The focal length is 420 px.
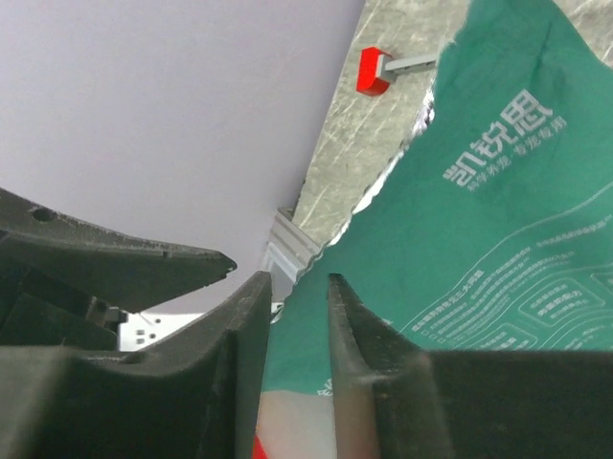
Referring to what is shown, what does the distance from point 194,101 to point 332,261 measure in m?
0.56

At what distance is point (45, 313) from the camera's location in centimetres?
18.2

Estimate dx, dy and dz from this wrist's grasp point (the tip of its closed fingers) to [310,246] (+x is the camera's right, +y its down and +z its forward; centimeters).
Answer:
(1.1, 1.2, 59.2)

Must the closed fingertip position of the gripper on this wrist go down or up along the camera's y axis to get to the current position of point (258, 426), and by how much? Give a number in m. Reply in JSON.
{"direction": "down", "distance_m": 0.379}

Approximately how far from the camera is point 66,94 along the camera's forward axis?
55.8cm

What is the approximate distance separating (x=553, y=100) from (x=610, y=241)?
7.5 cm

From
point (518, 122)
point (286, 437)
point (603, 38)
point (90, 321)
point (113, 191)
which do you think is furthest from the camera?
point (286, 437)

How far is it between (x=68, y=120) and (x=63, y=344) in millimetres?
489

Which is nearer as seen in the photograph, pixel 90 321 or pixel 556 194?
pixel 556 194

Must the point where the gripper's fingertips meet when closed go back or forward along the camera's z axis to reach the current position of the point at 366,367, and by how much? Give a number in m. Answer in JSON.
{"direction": "back", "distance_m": 0.083}

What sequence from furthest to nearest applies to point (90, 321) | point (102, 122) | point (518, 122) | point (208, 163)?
point (208, 163)
point (102, 122)
point (90, 321)
point (518, 122)

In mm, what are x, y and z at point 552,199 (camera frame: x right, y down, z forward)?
(97, -12, 162)

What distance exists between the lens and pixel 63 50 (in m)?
0.54

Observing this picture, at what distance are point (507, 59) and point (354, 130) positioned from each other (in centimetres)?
56.0

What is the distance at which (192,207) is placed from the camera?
0.73 meters

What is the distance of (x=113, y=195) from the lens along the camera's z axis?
649mm

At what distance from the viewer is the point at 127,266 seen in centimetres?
17.9

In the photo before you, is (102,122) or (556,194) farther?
(102,122)

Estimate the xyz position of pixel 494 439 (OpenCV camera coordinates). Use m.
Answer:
(0.013, 0.015, 0.029)

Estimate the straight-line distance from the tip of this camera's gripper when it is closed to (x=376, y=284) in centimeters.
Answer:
4.5

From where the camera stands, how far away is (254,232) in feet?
2.69

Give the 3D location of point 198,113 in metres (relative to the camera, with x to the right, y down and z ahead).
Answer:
(-0.170, -0.184, 0.658)

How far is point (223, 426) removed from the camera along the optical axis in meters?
0.07

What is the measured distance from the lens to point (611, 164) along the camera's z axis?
0.496ft

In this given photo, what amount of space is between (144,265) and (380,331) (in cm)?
12.3

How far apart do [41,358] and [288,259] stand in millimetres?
755

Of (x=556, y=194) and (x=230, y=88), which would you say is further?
(x=230, y=88)
